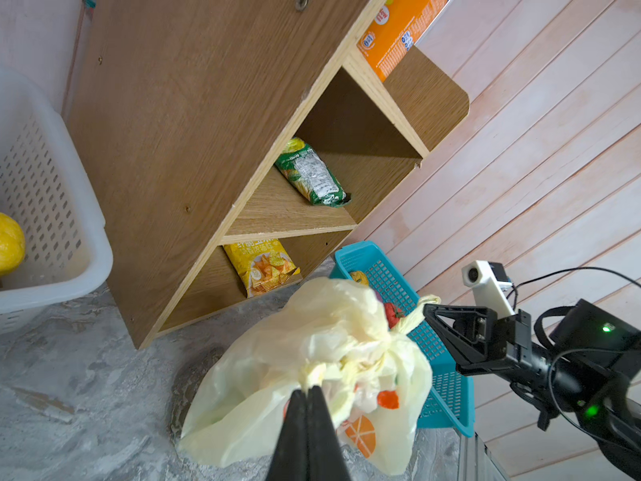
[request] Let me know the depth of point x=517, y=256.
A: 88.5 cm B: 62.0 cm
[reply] B
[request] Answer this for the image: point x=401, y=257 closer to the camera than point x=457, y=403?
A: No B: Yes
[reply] A
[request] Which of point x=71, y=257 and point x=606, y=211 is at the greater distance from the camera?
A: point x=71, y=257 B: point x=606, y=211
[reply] B
